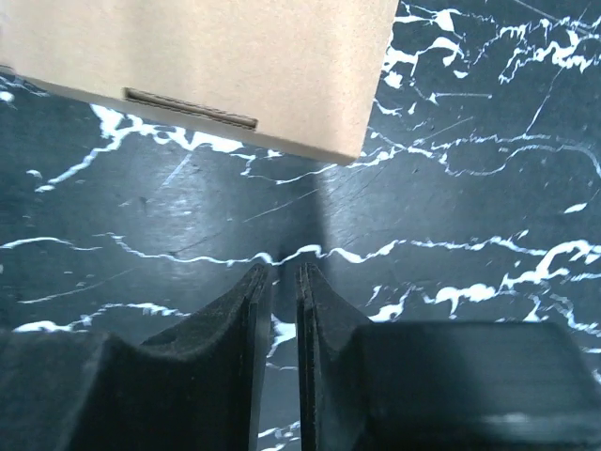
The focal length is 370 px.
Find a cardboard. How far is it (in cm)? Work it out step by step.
Location: (272, 74)
Endpoints: (30, 81), (377, 81)
Size in the image = 377 - 30 = 347 px
Physical size ≈ 13.0 cm
Depth = focal length * physical size / size in the image = 370 * 13.0 / 347 = 13.9 cm
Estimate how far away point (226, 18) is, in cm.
13.1
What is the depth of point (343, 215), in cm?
17.4
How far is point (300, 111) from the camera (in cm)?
13.7
